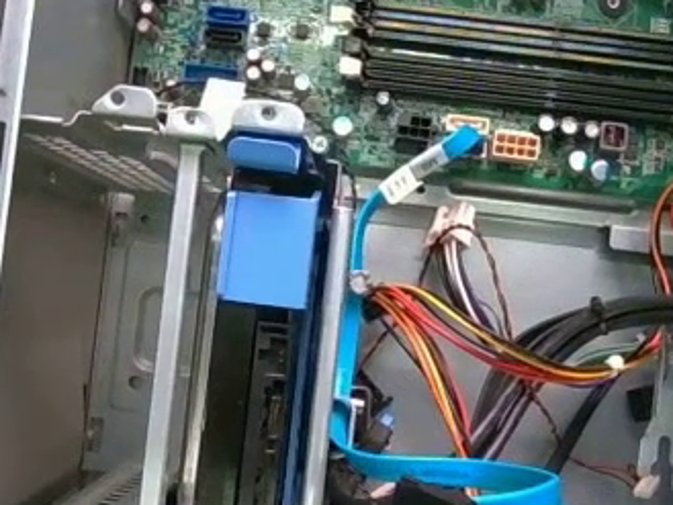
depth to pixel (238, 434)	7.7in
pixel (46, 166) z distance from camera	10.3in
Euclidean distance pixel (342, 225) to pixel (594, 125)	6.5in
